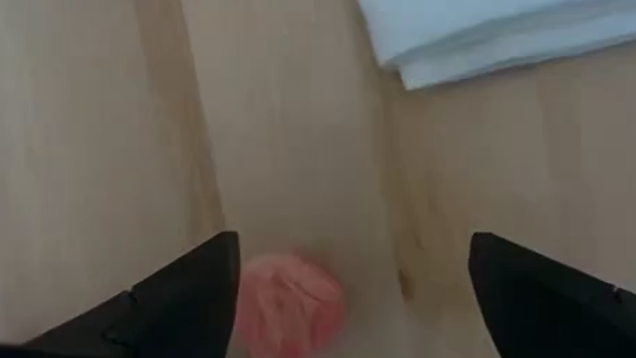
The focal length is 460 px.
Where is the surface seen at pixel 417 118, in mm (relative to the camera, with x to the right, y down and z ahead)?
(29, -17, 131)

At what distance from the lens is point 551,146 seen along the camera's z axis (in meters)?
0.129

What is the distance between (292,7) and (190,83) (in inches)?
1.47

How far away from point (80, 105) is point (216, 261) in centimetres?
8.0

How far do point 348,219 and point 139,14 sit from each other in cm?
8.7

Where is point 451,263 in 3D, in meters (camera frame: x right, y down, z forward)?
(0.039, 0.024, 0.132)

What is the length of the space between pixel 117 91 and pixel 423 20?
0.297 feet

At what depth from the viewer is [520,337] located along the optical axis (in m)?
0.086

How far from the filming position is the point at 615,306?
0.224 ft

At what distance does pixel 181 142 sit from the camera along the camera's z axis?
135 mm

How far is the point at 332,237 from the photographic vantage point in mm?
134

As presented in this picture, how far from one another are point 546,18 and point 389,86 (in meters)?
0.044

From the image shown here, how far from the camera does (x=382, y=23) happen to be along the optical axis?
4.59 inches

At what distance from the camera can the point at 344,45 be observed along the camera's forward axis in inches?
5.17

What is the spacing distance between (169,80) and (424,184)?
8.1cm

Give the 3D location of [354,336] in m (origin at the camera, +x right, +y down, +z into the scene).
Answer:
(0.011, 0.046, 0.134)

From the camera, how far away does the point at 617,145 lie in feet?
0.422

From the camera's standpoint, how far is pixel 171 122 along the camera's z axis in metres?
0.135
